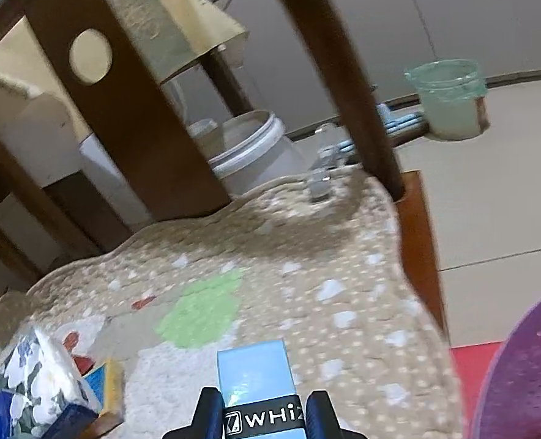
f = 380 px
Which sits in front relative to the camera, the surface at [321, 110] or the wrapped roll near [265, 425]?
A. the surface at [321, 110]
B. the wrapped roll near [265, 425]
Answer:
B.
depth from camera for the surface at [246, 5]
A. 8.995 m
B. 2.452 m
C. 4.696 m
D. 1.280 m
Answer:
D.
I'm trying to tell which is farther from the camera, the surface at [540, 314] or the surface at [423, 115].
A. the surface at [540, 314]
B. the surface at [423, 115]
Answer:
B.
